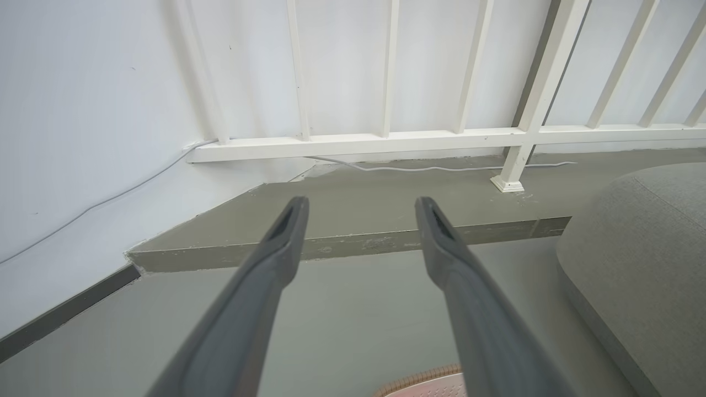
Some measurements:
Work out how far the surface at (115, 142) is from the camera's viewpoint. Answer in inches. 19.3 inches
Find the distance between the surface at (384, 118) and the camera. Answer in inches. 24.9 inches
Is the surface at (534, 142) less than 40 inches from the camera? yes
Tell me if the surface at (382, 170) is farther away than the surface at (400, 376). yes
